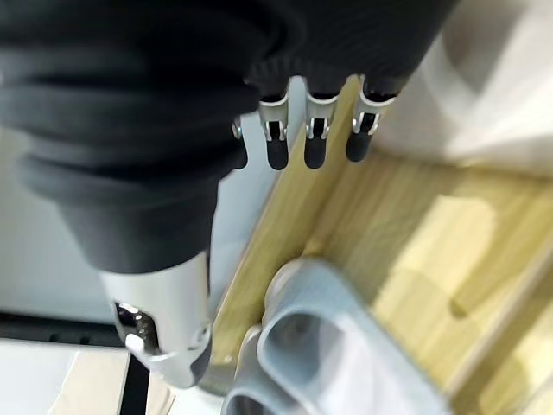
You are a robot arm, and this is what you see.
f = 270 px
Is the spot at column 292, row 239 nearer the camera than the spot at column 466, row 173 is?
no
what depth is the spot at column 115, row 245 at
(in centimetres)
4.9 cm
Depth-wise, which is further back, the spot at column 104, row 136 or the spot at column 499, row 228?
the spot at column 499, row 228
Going by depth from the camera, is the spot at column 385, row 308 the nearer one relative to the spot at column 19, row 54?
no
